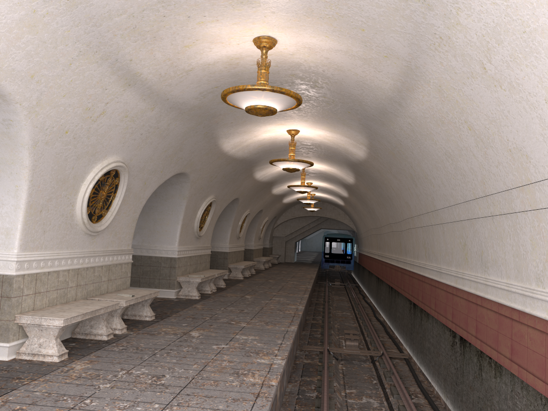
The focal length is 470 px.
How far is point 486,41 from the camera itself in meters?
3.72

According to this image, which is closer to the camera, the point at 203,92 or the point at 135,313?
the point at 203,92

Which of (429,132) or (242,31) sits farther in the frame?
(429,132)

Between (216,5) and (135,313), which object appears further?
(135,313)

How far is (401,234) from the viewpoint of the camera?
1241 centimetres

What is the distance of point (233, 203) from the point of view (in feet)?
55.1

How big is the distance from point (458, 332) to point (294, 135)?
5.52 m

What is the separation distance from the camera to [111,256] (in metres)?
7.97

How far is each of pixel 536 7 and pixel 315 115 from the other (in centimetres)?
627

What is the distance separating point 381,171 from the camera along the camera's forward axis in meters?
10.8

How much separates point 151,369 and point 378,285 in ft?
47.8

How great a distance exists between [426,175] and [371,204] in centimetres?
849

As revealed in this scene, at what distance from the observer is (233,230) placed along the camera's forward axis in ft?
58.4

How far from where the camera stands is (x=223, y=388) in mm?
4862

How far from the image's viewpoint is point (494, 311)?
5.59 meters

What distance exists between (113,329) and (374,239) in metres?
13.9

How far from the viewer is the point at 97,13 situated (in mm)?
4503

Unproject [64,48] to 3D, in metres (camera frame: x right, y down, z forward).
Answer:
(-2.06, -1.55, 4.67)

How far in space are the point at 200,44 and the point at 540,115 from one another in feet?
12.7

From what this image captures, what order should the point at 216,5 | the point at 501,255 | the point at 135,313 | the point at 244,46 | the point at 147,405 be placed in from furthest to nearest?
1. the point at 135,313
2. the point at 244,46
3. the point at 501,255
4. the point at 216,5
5. the point at 147,405

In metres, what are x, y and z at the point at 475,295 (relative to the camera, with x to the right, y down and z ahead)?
(2.68, 1.19, 6.31)

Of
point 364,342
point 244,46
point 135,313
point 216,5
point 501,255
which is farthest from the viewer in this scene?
point 364,342

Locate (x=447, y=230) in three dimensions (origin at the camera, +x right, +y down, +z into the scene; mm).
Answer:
(2781, 398, 7599)
